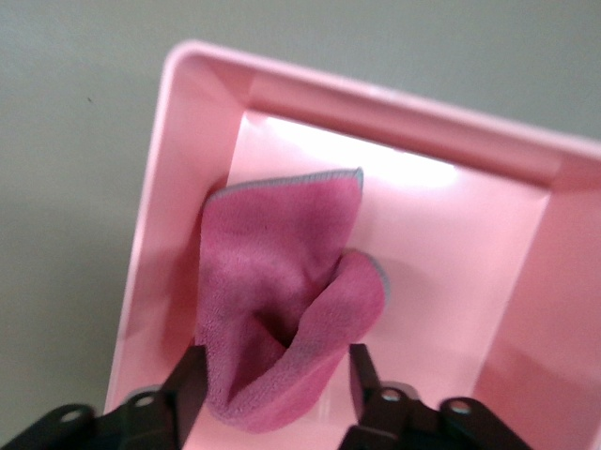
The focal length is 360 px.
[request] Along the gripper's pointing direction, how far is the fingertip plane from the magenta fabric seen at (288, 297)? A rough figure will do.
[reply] 8 cm or so.
